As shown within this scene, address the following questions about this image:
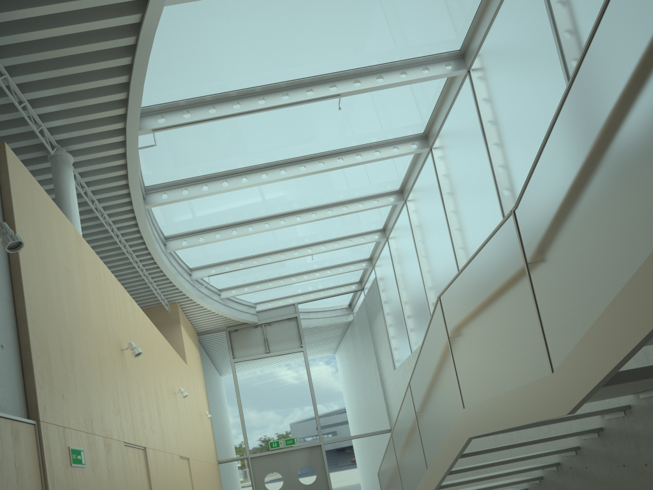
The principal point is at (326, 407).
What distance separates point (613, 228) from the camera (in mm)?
2382

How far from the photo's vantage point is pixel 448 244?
8463mm

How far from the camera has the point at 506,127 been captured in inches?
242

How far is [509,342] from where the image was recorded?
11.6 ft

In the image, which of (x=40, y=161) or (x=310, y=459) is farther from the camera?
(x=310, y=459)

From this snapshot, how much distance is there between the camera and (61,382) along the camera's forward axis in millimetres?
4193

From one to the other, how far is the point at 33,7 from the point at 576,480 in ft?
21.5

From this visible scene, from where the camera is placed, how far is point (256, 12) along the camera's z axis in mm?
5370

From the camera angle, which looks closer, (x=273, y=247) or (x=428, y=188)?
(x=428, y=188)

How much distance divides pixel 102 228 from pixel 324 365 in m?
7.88

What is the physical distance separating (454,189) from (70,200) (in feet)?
16.9

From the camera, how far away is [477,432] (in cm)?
432

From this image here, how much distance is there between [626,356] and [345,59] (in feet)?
18.4

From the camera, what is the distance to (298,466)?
14479 millimetres

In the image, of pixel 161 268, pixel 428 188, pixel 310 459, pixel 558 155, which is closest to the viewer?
pixel 558 155

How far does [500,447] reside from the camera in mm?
5183

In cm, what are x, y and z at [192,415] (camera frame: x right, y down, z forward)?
(-272, 16, 1096)

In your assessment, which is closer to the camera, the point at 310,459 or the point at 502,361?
the point at 502,361

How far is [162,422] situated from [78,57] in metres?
4.50

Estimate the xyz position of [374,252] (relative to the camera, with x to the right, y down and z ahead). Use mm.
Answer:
(1167, -3752, 13128)

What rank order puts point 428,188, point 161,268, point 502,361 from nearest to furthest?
1. point 502,361
2. point 428,188
3. point 161,268

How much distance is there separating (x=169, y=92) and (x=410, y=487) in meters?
5.48

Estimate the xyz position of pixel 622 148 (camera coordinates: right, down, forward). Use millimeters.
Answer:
(1225, -1068, 2241)
